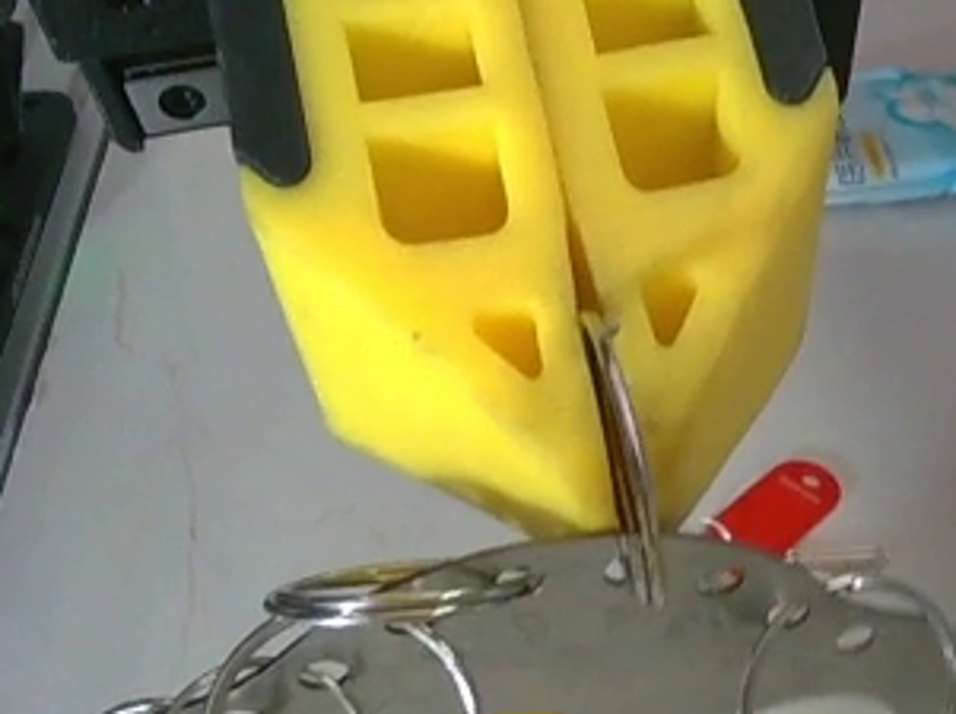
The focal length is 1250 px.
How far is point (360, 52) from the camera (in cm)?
10.5
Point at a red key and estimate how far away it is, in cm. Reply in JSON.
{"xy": [776, 502], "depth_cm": 35.8}
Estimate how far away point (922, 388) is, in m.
0.401
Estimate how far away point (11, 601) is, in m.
0.319
